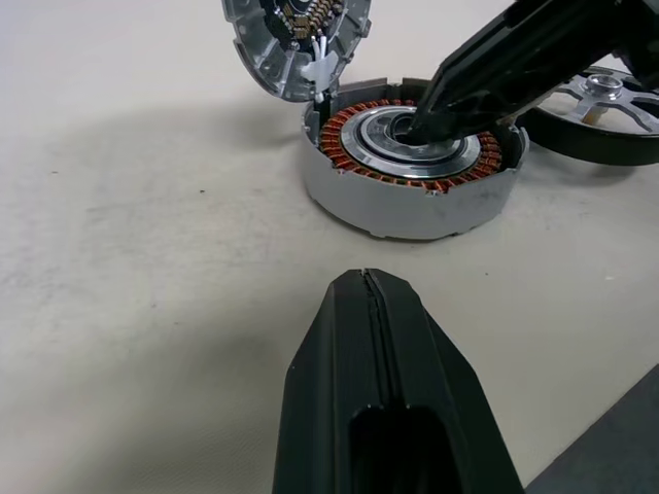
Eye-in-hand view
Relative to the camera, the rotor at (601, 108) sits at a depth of 19.5 centimeters.
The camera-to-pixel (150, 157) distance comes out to 20.2 centimeters.
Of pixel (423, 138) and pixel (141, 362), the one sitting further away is pixel (423, 138).
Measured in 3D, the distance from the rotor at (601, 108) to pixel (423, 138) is 10.0 centimeters.
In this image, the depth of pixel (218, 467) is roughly 10.3 centimeters.
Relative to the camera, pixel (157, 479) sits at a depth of 10.1 centimeters.
